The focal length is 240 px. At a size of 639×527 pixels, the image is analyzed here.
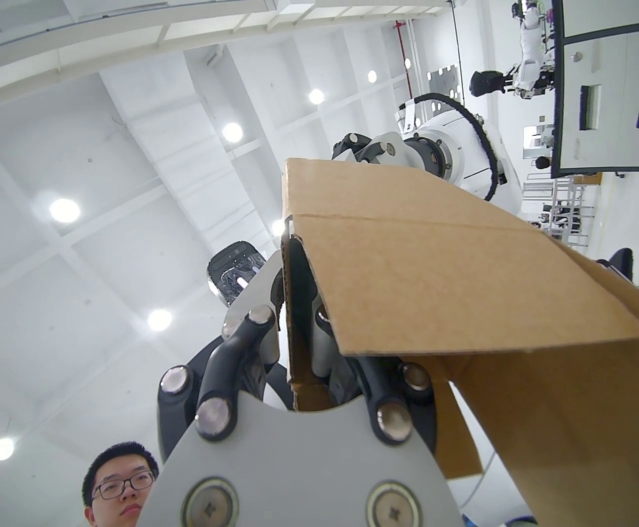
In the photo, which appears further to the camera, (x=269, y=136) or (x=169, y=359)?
(x=269, y=136)

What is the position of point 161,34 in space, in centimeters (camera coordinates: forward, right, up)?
(272.9, -180.0, 273.5)

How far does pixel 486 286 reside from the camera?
76mm

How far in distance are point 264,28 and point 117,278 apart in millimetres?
4388

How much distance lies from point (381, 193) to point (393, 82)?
277.73 inches

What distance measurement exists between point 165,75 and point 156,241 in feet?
6.686

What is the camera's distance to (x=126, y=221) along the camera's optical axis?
2795mm

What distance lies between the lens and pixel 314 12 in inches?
154.68

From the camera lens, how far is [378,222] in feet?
0.326

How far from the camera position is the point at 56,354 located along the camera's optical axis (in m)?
2.531

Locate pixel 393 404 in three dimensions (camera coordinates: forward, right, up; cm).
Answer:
(6.0, 2.1, -3.8)

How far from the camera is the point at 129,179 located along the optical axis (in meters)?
2.795

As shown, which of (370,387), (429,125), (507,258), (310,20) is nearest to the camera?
(370,387)

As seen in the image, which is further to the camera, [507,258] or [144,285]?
[144,285]

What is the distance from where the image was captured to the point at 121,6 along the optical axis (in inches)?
96.56

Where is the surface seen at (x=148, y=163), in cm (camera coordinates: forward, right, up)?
(289.0, -198.4, 114.1)

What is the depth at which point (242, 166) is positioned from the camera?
3.838 meters

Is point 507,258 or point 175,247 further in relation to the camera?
point 175,247

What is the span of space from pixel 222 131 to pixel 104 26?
166.3cm

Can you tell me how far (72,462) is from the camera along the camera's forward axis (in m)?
2.732

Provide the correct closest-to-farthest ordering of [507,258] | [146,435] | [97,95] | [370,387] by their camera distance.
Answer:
[370,387]
[507,258]
[97,95]
[146,435]

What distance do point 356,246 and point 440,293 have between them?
0.102 ft

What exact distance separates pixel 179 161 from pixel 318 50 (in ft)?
11.927
